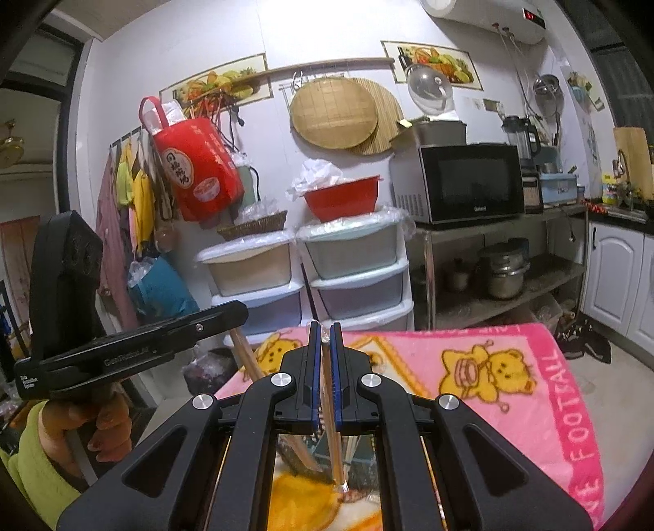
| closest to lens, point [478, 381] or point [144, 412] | Point [478, 381] |
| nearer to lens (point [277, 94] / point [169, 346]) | Point [169, 346] |
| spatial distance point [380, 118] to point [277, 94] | 48.1 cm |
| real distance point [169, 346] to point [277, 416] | 7.7 cm |
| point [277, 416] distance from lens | 6.7 cm |
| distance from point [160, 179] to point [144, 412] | 142.1 cm |
